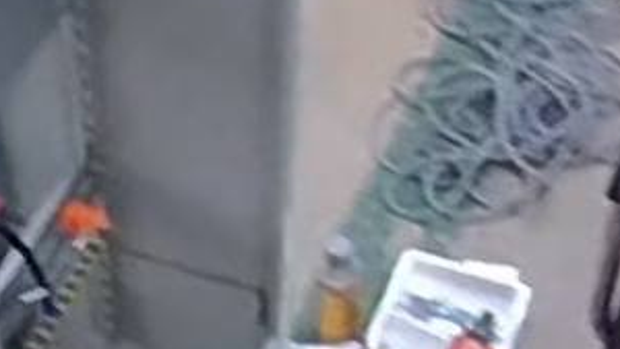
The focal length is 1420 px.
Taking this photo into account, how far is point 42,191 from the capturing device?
4.742ft

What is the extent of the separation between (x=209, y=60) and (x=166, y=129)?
0.104 m

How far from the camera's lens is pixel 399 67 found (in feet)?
6.804

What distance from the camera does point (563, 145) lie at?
1.995 m

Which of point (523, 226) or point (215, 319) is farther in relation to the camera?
point (523, 226)

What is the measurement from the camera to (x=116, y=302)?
1.545 m

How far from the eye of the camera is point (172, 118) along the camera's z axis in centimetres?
138.0

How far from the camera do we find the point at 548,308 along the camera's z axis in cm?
177.8

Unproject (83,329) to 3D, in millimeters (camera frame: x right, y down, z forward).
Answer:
(-249, 171, 1551)

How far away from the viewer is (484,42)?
2.130 metres

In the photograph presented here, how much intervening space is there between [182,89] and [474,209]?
647 millimetres

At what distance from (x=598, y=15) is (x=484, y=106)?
307 millimetres

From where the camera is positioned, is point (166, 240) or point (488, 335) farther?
point (488, 335)

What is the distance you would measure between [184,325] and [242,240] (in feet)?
0.519

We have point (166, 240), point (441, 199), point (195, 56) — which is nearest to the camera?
point (195, 56)

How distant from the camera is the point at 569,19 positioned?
220.1 centimetres

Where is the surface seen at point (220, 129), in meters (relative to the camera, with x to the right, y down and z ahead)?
(-0.088, -0.044, 1.387)

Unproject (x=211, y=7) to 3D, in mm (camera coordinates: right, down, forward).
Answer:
(-88, -149, 1270)

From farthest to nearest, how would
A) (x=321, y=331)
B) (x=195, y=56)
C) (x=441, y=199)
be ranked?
(x=441, y=199) > (x=321, y=331) > (x=195, y=56)

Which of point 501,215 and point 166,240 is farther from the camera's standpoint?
point 501,215

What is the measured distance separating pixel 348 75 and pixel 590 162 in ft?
1.193

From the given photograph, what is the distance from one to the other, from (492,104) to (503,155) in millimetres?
100

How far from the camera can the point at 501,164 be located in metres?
1.955
